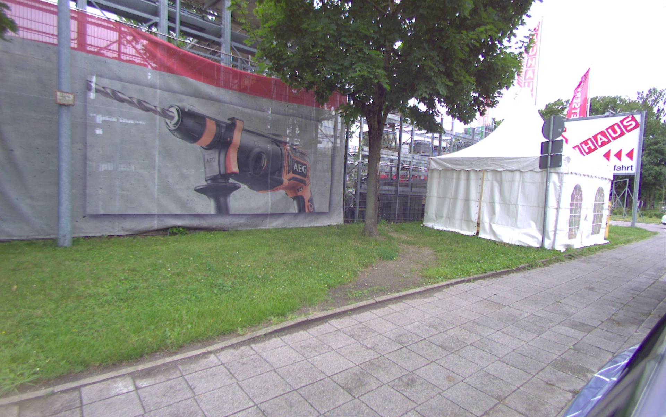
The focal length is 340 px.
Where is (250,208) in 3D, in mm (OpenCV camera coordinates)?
(-1956, 96, 8632)

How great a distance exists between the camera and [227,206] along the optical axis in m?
8.25

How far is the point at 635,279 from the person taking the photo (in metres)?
6.31

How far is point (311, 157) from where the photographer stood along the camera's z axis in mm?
9738

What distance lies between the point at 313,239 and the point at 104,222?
13.6ft

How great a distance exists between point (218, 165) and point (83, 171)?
8.57ft

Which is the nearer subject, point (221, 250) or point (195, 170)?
point (221, 250)

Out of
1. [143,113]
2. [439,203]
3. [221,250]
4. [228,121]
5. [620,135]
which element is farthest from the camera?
[620,135]

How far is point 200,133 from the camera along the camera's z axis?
7.86m

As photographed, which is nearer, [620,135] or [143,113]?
[143,113]

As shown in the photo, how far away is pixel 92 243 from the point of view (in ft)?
20.5

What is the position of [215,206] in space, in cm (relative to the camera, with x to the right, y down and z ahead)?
(-265, 5, 809)

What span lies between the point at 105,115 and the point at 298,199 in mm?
4817

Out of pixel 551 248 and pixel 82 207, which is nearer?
pixel 82 207

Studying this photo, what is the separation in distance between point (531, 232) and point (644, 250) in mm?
3887

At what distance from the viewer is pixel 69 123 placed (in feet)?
20.0

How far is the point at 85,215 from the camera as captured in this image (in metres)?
6.57

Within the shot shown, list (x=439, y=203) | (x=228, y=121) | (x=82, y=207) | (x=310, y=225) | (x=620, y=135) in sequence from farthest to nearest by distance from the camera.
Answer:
(x=620, y=135)
(x=439, y=203)
(x=310, y=225)
(x=228, y=121)
(x=82, y=207)

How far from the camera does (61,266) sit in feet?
15.2

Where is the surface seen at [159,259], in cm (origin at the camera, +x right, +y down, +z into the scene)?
(-259, 80, 527)

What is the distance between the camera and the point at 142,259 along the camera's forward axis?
5.18m

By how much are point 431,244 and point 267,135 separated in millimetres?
4872

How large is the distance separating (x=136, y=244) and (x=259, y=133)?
12.7 ft
